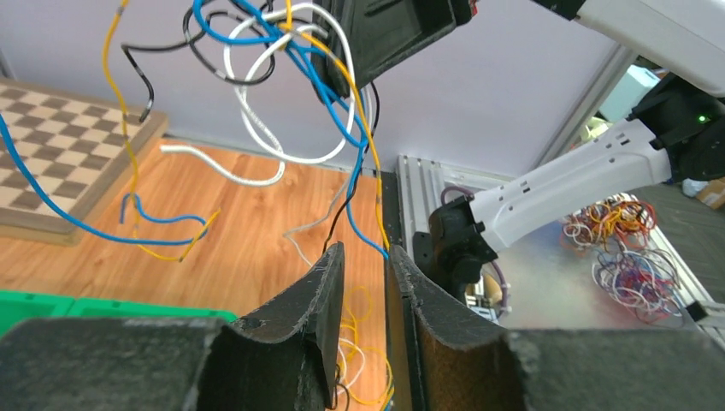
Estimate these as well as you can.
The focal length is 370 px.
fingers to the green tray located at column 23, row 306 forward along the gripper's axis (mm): 59
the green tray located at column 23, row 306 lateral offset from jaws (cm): left 31.3
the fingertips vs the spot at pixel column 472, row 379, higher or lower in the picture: higher
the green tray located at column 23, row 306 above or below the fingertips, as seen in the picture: below
